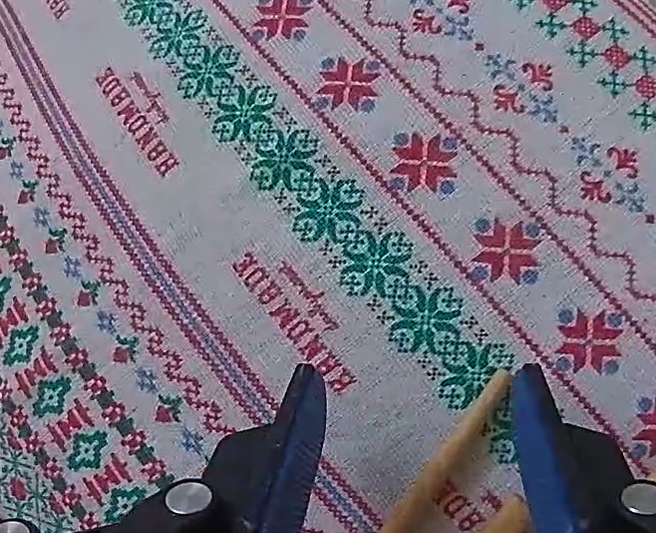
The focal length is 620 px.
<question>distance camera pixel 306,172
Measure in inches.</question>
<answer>5.9</answer>
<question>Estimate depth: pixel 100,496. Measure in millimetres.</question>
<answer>150</answer>
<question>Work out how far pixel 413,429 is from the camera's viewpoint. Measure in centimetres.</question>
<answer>13.7</answer>
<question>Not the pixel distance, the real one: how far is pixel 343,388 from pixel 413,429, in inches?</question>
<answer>0.7</answer>
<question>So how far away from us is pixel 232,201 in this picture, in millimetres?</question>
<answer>152</answer>
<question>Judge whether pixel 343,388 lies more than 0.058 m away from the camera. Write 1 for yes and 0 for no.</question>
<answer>1</answer>
